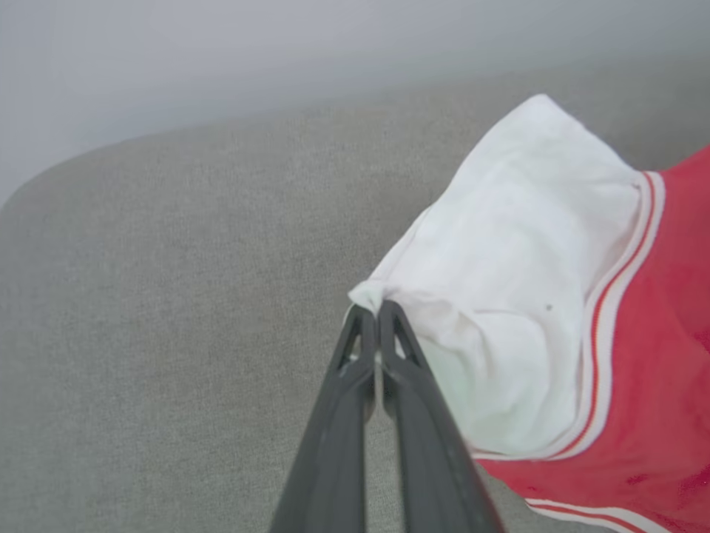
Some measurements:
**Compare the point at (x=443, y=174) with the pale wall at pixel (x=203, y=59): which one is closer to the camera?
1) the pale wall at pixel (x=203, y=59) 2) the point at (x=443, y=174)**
2)

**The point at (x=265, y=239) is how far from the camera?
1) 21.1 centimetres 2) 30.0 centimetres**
2)

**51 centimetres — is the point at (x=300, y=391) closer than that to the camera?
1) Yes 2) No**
1)

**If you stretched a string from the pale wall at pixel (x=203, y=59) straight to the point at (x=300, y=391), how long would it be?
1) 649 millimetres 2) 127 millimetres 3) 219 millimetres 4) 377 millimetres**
4)

